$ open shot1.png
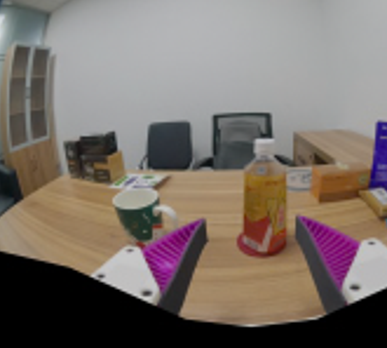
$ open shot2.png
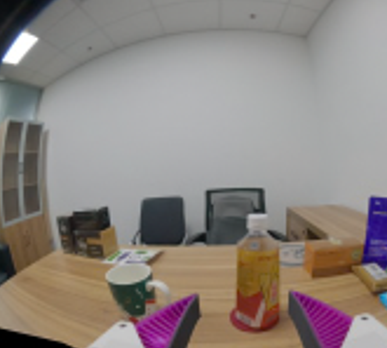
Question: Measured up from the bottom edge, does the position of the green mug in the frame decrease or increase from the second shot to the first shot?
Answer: increase

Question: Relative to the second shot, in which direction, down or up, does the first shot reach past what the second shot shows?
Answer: down

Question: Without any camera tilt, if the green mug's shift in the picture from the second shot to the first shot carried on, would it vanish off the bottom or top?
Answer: top

